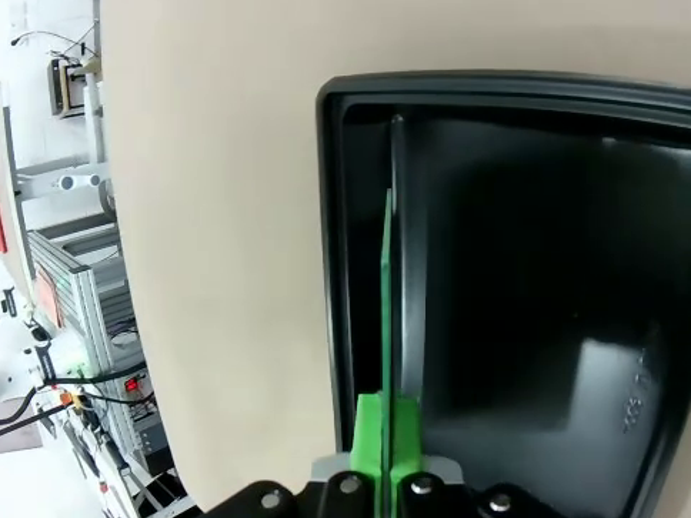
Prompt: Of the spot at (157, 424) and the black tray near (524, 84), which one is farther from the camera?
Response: The spot at (157, 424) is the more distant one.

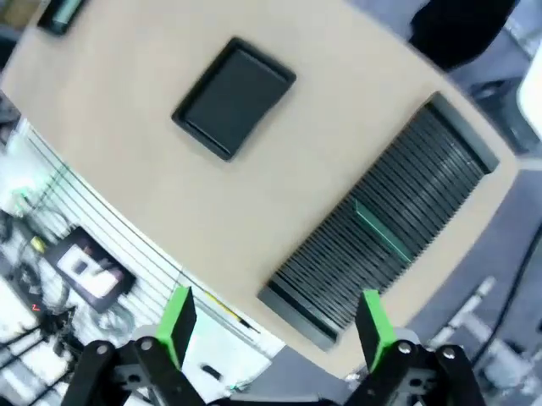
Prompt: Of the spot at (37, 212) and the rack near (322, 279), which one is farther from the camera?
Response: The spot at (37, 212) is the more distant one.

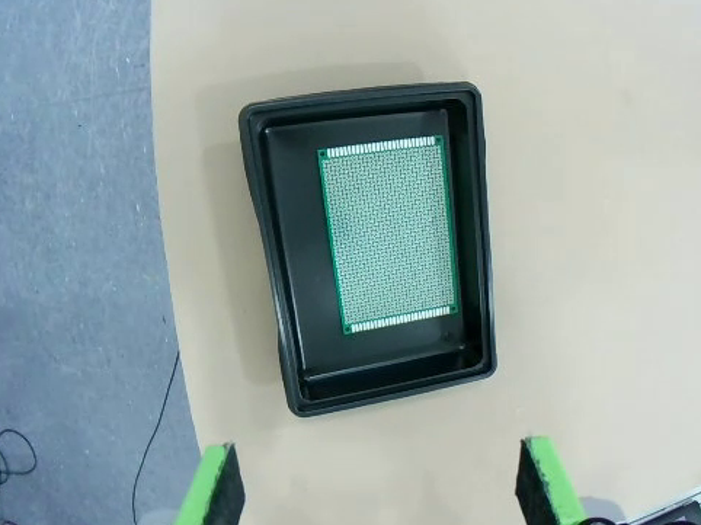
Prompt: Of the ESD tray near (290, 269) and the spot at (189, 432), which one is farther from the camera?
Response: The spot at (189, 432) is the more distant one.

